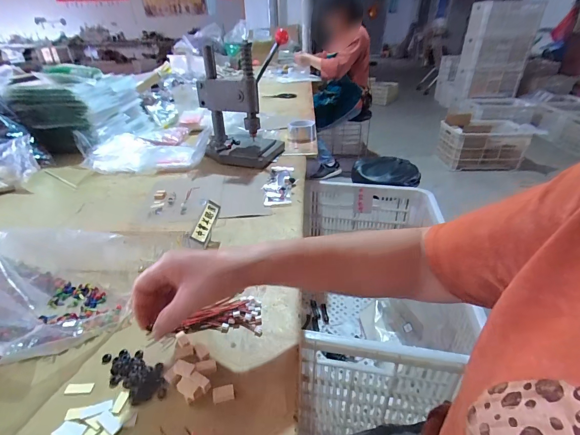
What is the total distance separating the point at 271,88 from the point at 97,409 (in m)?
2.175

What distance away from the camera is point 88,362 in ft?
1.186

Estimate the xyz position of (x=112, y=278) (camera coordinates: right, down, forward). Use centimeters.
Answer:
(-27.1, 9.3, 47.9)

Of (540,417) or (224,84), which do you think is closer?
(540,417)

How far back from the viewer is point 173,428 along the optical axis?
0.991 feet

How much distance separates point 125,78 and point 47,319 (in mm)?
1043

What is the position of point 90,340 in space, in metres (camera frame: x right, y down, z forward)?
(-0.244, 0.151, 0.384)

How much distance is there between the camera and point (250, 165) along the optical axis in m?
0.856

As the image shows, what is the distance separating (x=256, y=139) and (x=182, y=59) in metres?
1.382

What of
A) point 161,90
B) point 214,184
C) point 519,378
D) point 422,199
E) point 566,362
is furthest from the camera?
point 161,90

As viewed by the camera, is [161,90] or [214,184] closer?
[214,184]

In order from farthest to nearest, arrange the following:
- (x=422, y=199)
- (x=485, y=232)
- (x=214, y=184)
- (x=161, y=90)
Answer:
(x=161, y=90) → (x=422, y=199) → (x=214, y=184) → (x=485, y=232)

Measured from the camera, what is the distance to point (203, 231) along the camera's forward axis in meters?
0.492

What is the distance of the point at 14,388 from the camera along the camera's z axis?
0.336m

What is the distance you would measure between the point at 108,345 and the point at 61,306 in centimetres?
11.8

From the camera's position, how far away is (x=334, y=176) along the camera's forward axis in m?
2.679

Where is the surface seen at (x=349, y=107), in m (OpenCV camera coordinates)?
(0.500, -0.927, 2.645)

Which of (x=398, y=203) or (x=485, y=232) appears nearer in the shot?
(x=485, y=232)

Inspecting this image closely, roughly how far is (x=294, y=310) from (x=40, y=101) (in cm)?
101.1

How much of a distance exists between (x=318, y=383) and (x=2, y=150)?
922mm

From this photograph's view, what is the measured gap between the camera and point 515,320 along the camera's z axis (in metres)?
0.258

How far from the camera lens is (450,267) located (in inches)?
13.12

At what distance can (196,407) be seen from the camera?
1.039 ft
